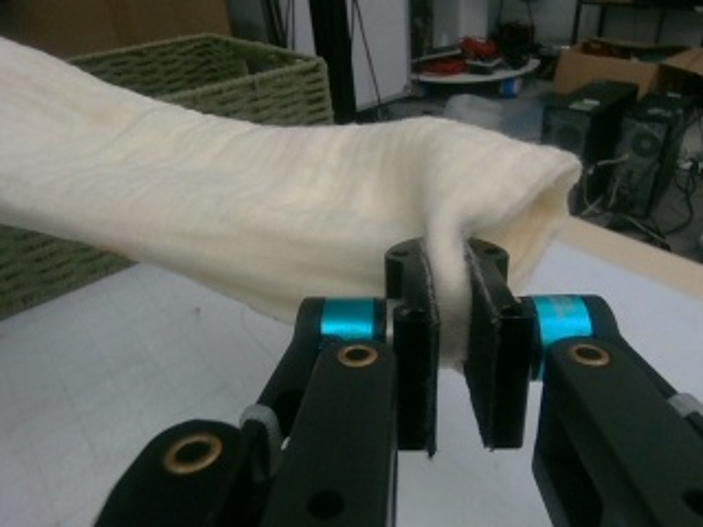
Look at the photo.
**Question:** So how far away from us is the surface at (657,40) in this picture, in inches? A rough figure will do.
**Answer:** 104in

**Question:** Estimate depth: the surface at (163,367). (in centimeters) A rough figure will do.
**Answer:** 31cm

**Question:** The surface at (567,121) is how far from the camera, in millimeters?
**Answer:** 1492mm

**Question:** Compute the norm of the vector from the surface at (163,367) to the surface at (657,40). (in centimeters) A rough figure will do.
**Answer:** 332cm

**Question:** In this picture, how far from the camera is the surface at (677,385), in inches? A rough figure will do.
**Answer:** 10in

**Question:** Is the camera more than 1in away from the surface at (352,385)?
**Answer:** yes

